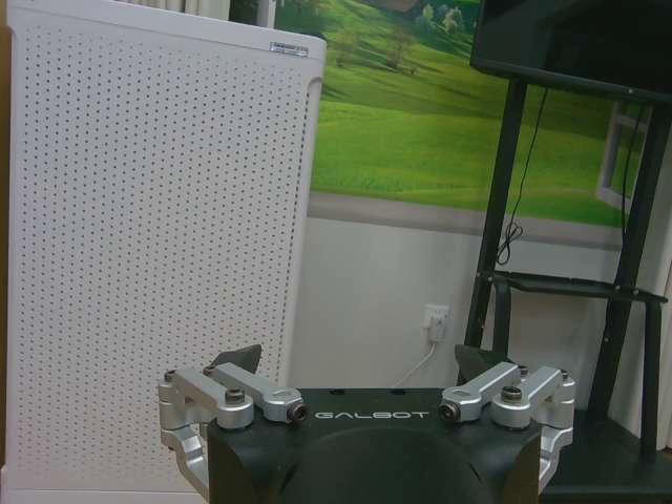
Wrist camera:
In the real scene, the spot at <399, 274> and the spot at <512, 72> are separated by 0.68 metres, point to point.
For the spot at <512, 72> versus the spot at <286, 236>, closer to the camera is the spot at <286, 236>.
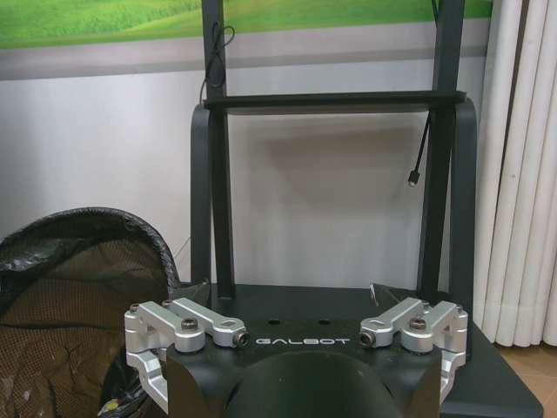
In the real scene, the spot at <276, 115> and the spot at <174, 113> are separated by 0.31 metres, point to point.
For the spot at <178, 76> versus the spot at <440, 246>, closer to the camera is the spot at <440, 246>.
